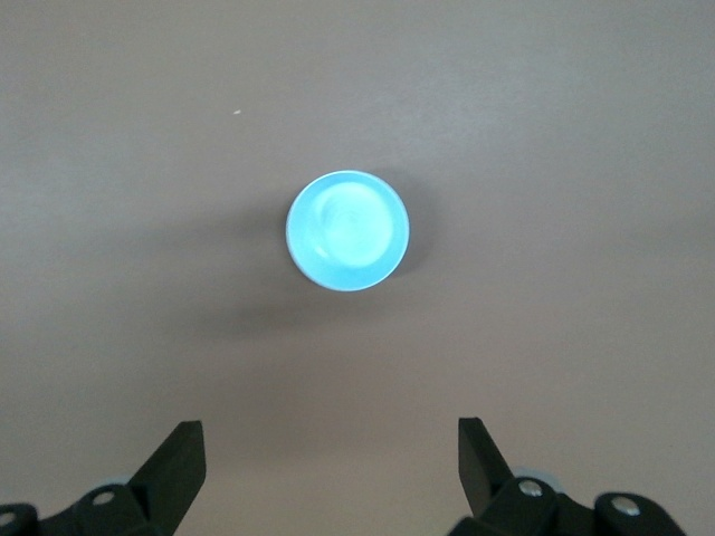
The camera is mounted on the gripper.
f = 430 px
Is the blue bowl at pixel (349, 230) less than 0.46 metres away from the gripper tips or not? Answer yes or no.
yes

